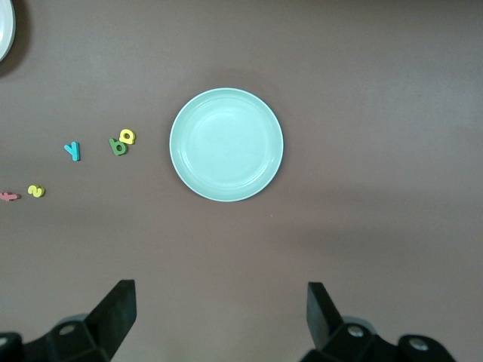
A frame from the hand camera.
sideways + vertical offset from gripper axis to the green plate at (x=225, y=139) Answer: left: 1.8 cm, then up: 9.4 cm
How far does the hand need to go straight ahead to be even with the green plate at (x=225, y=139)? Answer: 37.2 cm
